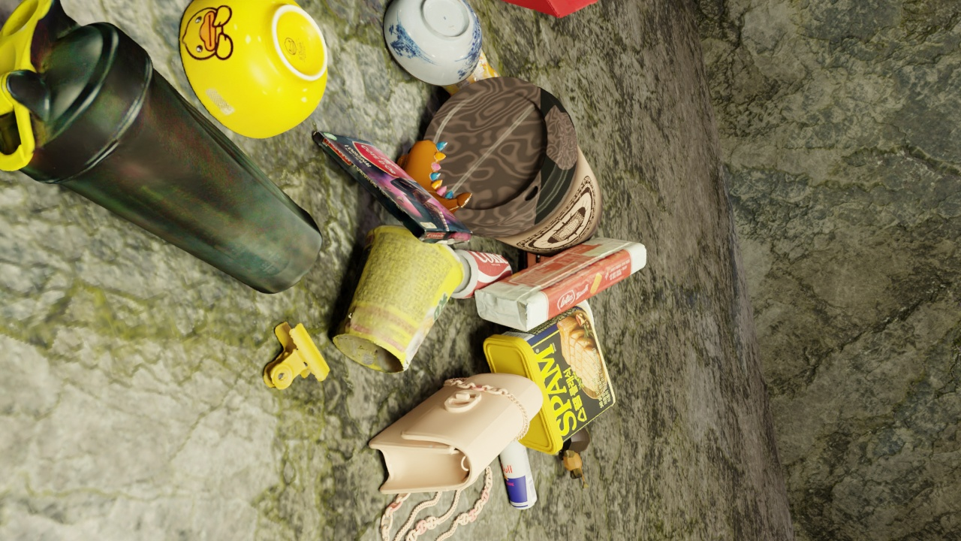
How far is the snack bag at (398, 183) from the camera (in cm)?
61.4
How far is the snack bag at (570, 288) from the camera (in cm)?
78.7
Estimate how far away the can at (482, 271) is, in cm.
78.3
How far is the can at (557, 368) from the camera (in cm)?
76.7
